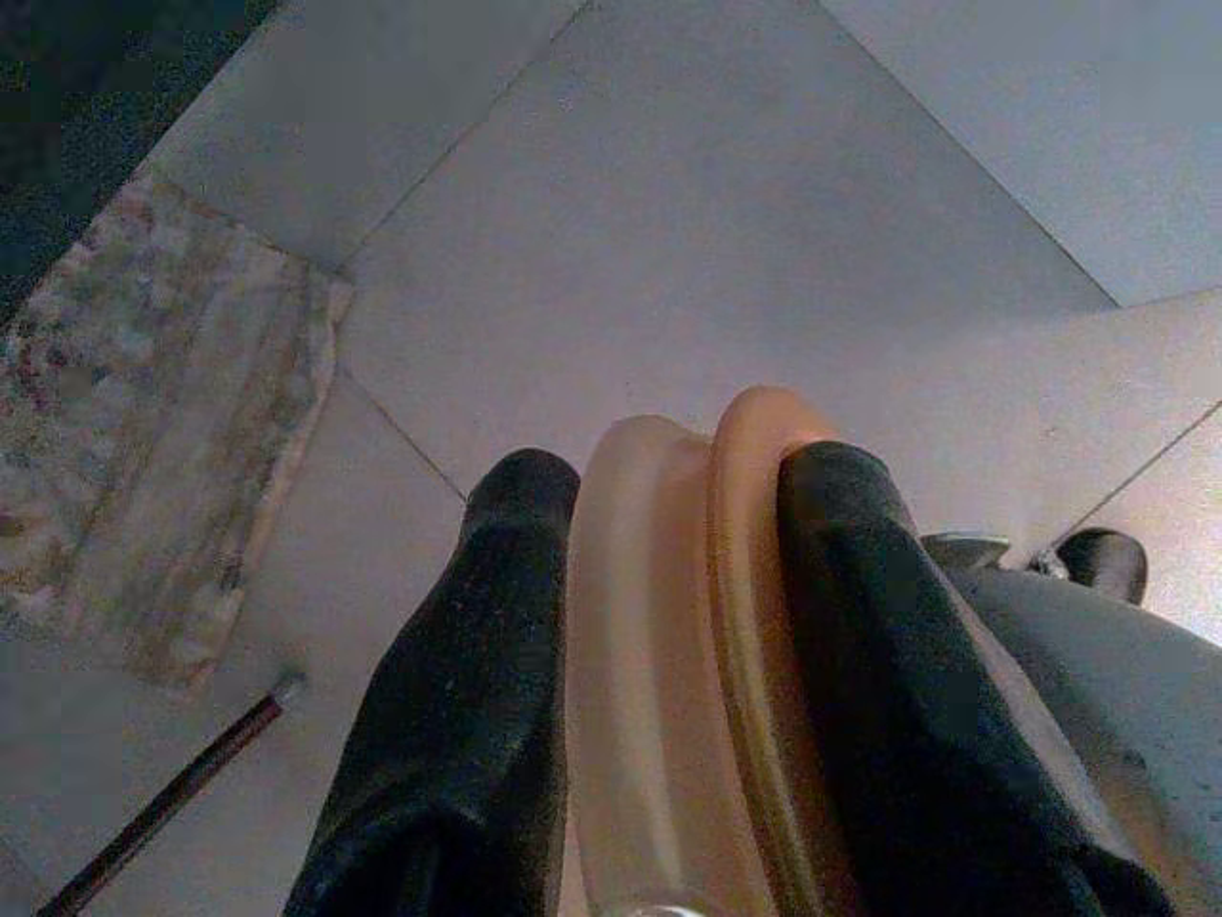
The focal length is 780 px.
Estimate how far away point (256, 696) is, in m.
0.73
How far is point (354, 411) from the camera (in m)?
0.69
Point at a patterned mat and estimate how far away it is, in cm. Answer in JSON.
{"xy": [132, 438], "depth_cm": 69.9}
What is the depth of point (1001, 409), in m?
0.63
